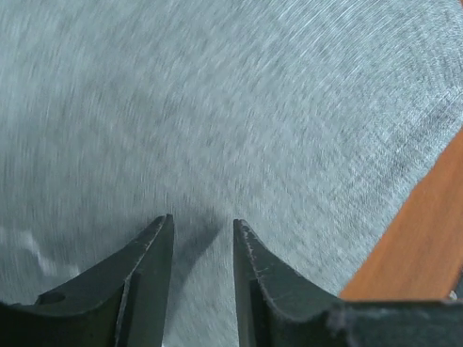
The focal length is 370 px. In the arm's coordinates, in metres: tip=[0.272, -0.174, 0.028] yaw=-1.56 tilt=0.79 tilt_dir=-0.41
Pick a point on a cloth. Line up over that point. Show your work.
Cloth: pixel (113, 83)
Going straight down, the gripper lands at: (191, 217)
Error right in the image ≈ -0.031 m
Error up in the image ≈ 0.055 m
Image right, in the arm's axes = (cos(yaw), sin(yaw)) = (cos(-1.56), sin(-1.56)) = (0.011, -1.000)
Image up, in the arm's axes = (-sin(yaw), cos(yaw)) = (1.000, 0.011)
Move = error right × image right + error up × image up = -0.031 × (0.011, -1.000) + 0.055 × (1.000, 0.011) = (0.055, 0.032) m
New position = tip + move = (0.272, -0.174) + (0.055, 0.032) = (0.327, -0.142) m
Length of the move = √(0.055² + 0.032²) = 0.064 m
Lined up already (within 0.02 m)? 0.064 ≥ 0.02, so no
